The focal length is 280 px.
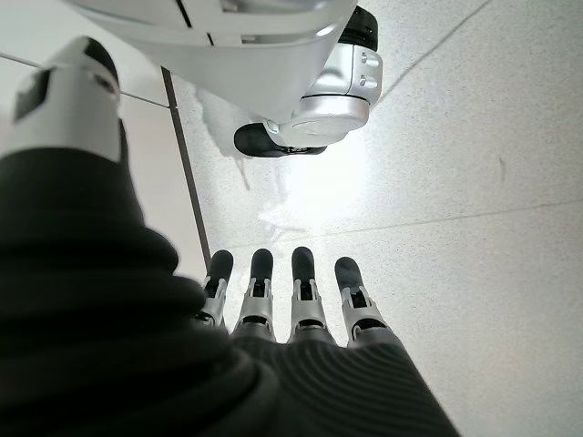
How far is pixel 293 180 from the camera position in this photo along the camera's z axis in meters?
0.57

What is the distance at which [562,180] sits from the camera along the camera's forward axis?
1.817 ft

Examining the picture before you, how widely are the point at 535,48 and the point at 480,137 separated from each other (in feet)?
0.55

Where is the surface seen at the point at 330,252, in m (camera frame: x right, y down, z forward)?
(0.122, 0.106, 0.597)

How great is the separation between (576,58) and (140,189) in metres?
0.75

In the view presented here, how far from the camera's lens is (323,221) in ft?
1.91

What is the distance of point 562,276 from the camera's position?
23.38 inches

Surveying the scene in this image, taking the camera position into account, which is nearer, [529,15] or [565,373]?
[529,15]

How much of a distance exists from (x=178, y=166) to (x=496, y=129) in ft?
1.90

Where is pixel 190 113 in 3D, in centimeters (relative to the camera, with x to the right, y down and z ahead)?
(-15.4, -16.8, 54.4)

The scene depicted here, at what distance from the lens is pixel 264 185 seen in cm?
57.1

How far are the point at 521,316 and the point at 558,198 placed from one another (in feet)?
0.83

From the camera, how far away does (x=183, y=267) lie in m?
0.47

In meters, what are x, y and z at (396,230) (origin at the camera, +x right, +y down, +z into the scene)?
(0.251, 0.058, 0.582)

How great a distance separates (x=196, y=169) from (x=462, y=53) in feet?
1.72

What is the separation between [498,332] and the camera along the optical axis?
62.2 centimetres

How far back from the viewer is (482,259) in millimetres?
589

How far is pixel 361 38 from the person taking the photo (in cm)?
23.1

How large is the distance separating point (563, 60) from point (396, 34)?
11.70 inches

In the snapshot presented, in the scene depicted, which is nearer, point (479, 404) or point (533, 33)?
point (533, 33)

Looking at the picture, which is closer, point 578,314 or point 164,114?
point 164,114
